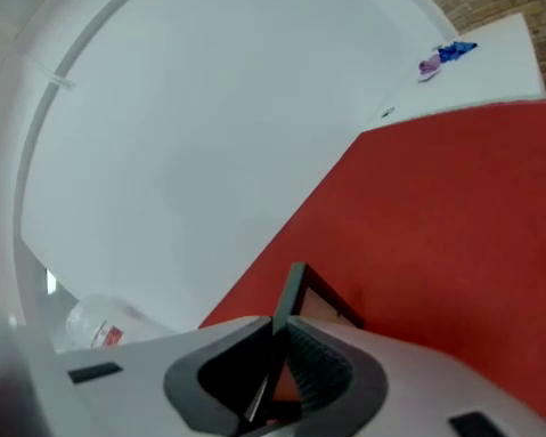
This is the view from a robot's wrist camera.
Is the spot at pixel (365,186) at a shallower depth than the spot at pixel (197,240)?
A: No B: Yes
B
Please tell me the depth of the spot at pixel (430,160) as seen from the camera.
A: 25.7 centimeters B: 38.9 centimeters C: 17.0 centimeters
A
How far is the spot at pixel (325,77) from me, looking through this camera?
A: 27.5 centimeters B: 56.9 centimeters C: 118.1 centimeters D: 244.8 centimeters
B
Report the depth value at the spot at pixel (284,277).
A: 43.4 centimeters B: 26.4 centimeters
A
